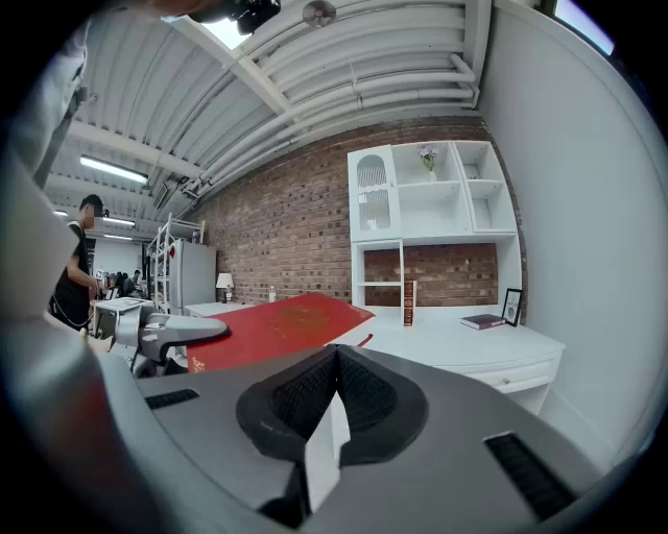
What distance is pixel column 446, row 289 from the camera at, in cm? about 98 centimetres
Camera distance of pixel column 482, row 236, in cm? about 69 centimetres
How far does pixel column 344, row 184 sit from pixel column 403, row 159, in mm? about 552 millimetres
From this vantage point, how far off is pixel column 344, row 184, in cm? about 132 centimetres
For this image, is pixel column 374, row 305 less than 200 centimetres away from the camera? yes
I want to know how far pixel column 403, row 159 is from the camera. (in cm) about 95 centimetres
